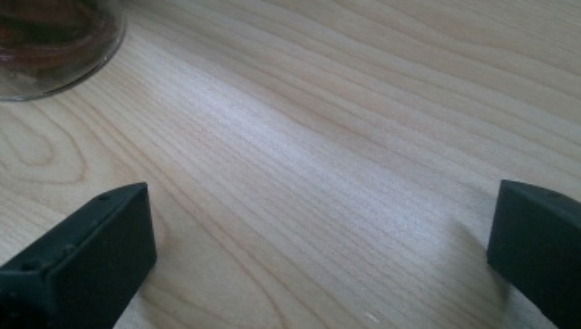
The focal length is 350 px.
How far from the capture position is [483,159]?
0.360 feet

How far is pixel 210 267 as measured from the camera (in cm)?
9.3

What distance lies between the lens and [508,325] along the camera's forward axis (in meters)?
0.087

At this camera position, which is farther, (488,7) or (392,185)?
(488,7)

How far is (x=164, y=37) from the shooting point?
135 mm

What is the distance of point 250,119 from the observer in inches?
4.58

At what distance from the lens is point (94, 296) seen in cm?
6.0

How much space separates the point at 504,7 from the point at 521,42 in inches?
0.79

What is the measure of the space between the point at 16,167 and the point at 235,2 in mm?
101

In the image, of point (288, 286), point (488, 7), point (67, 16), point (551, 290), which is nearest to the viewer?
point (551, 290)

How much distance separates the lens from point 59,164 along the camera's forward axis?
108 millimetres

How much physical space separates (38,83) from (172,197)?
0.064 m

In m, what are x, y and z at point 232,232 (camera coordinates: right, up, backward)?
(-0.017, -0.020, -0.098)

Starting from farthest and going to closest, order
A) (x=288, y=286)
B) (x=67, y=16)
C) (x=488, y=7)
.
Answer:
(x=488, y=7) > (x=67, y=16) > (x=288, y=286)

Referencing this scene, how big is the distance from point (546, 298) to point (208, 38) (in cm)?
13.0

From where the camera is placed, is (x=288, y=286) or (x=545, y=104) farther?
(x=545, y=104)

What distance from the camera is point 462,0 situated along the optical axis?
14.5 centimetres

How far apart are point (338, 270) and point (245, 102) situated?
64 mm

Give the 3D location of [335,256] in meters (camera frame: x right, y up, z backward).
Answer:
(0.012, -0.025, -0.095)

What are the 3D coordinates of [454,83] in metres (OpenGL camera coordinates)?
(0.059, 0.029, -0.124)

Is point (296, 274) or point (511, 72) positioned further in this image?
point (511, 72)

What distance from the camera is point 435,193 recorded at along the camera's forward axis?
10.4 centimetres

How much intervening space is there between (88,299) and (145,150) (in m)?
0.060
